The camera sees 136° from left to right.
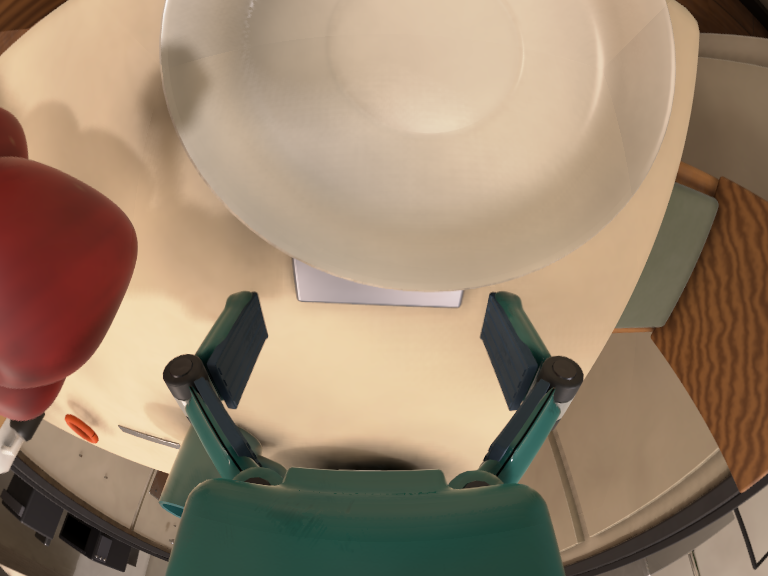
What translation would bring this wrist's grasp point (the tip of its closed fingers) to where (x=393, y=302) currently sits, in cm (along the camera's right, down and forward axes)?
(1.0, -0.4, 3.3)

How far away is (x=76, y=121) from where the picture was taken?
0.357ft

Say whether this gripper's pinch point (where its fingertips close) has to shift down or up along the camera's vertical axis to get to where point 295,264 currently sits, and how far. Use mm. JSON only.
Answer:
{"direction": "up", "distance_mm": 23}

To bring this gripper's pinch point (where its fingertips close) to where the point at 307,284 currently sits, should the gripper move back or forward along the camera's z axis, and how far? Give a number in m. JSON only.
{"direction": "forward", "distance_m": 0.027}

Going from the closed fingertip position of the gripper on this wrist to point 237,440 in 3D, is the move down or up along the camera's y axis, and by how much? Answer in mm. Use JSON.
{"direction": "down", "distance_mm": 27}

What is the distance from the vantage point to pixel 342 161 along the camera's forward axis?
0.402ft

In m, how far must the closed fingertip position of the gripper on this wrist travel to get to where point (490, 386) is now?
0.135

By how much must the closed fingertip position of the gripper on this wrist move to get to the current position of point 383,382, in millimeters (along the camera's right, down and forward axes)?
(4, 54, 83)

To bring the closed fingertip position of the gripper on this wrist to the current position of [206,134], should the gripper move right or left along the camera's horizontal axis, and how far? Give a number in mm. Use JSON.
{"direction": "left", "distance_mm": 57}

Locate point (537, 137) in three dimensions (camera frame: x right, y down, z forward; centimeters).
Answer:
(6.4, -6.2, 11.4)

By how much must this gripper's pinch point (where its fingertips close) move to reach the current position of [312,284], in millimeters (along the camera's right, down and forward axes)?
(-32, -13, 27)

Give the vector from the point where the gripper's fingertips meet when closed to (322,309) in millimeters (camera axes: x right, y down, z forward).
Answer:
(-31, 1, 46)

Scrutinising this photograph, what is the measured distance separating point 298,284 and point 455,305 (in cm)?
8.3

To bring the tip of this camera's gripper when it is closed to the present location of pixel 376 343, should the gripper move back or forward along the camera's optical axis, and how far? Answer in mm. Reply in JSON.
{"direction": "forward", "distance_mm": 61}

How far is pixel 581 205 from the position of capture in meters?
0.107

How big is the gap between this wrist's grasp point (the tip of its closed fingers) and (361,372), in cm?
9.0

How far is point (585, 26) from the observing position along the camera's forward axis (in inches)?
3.20

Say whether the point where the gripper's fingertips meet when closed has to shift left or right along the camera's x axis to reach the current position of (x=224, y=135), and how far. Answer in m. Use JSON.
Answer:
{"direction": "left", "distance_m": 0.053}
